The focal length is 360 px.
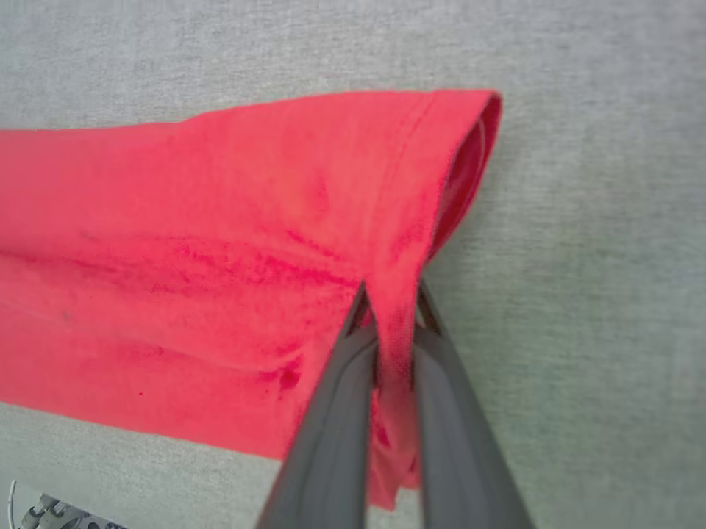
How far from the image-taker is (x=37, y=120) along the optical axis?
0.650 ft

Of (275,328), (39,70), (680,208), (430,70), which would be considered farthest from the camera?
(39,70)

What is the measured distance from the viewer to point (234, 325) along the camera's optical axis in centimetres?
15.6

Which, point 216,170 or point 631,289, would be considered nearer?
point 631,289

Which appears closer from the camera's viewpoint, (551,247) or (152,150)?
(551,247)

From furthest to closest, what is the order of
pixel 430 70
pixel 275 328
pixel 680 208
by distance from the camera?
pixel 275 328 > pixel 430 70 > pixel 680 208

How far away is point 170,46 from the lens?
16.7 cm

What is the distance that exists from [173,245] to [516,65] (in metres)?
0.154

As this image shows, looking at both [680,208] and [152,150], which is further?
[152,150]

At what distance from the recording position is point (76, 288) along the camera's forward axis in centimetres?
18.5

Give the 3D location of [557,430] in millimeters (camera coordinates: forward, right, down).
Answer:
(114, 68, 56)

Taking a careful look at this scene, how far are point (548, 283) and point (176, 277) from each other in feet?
0.505

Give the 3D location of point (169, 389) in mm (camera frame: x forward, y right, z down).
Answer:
(173, -85, 58)

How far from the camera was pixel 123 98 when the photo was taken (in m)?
0.175

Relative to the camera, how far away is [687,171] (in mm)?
99

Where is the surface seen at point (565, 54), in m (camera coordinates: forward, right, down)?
(0.112, 0.071, -0.071)

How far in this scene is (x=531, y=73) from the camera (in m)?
0.115

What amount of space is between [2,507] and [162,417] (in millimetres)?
168

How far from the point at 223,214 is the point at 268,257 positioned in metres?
0.025

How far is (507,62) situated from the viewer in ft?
0.385

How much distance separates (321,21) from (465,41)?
5.8 cm

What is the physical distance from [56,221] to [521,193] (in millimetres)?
212

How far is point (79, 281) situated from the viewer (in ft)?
0.610
